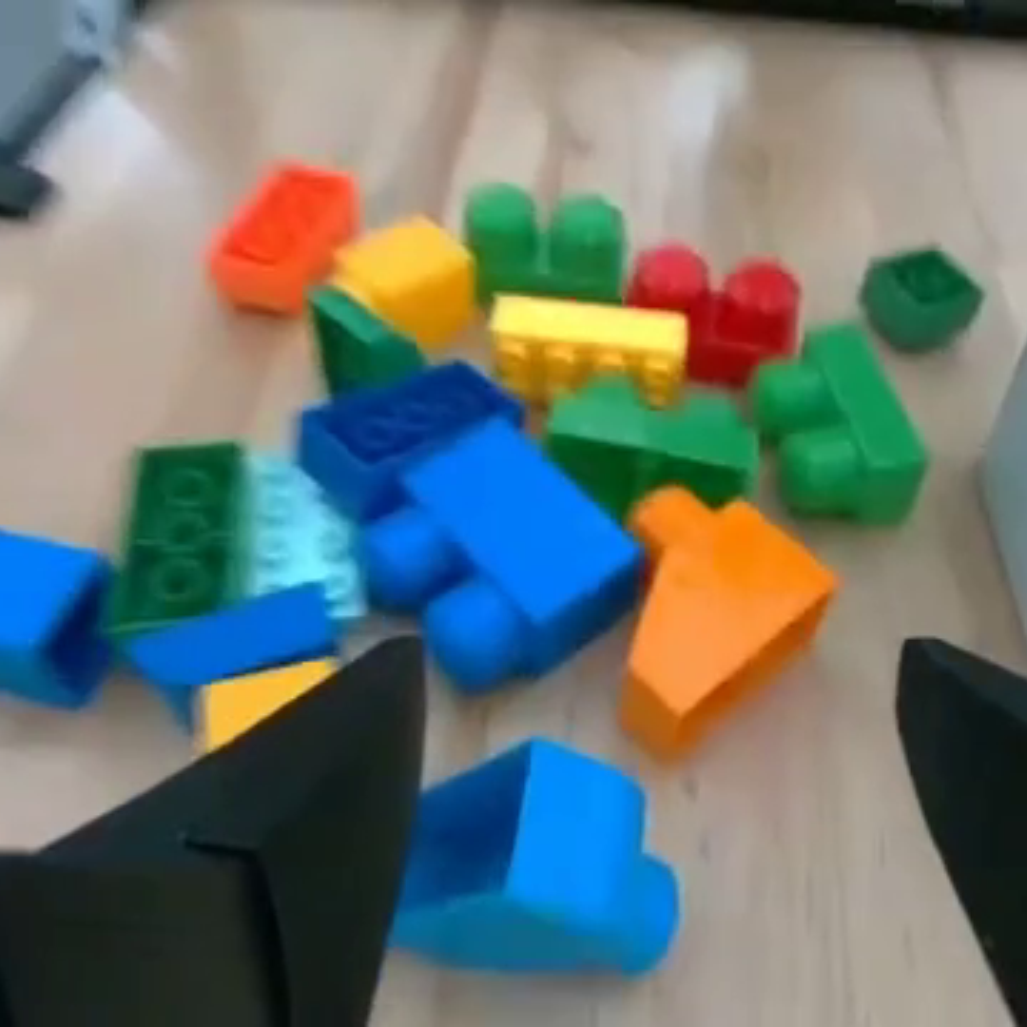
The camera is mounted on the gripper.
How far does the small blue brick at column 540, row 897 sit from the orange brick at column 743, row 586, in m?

About 0.11 metres

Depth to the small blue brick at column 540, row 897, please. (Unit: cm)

About 16 centimetres

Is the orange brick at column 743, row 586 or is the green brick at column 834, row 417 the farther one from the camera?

The green brick

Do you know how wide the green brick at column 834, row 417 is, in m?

About 0.04 metres

